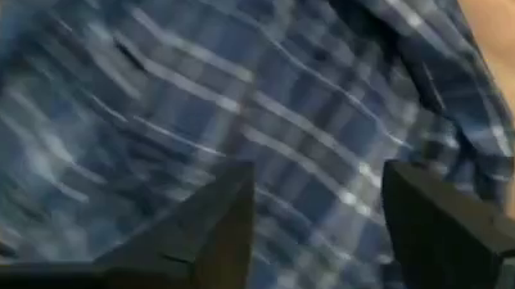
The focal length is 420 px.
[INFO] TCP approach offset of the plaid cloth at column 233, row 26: 13 cm
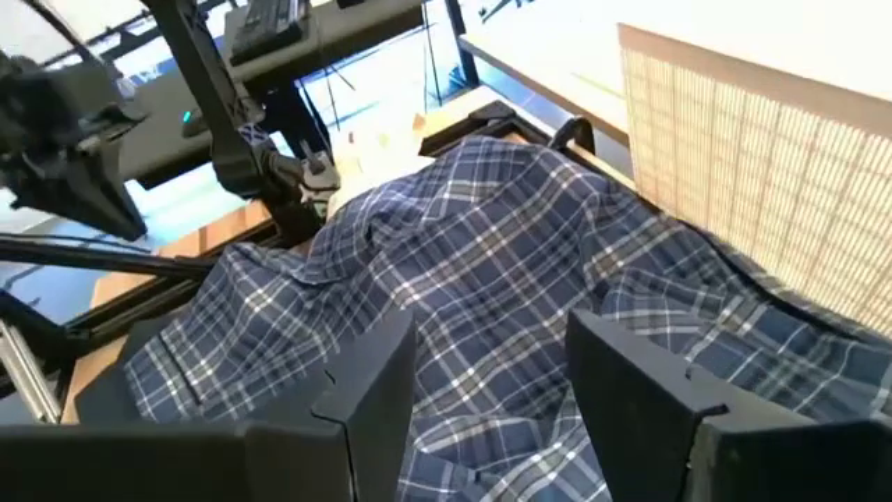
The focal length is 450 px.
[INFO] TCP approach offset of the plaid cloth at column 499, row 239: 35 cm
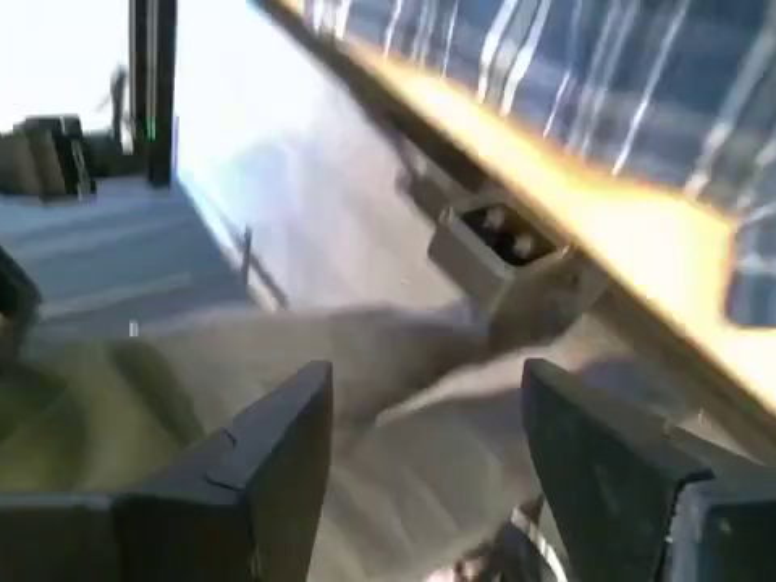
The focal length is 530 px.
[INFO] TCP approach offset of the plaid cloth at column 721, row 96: 8 cm
